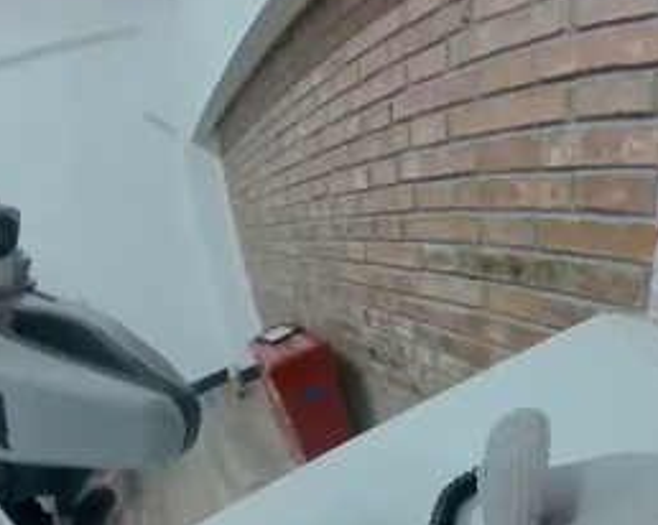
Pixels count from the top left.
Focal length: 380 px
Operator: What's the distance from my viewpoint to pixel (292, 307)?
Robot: approx. 71.3 in
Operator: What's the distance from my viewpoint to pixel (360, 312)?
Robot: approx. 45.5 in
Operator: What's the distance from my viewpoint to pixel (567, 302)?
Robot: approx. 19.2 in
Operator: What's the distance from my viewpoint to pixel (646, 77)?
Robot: approx. 13.9 in
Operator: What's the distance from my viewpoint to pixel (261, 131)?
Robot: approx. 65.8 in
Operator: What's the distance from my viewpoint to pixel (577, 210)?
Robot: approx. 18.0 in
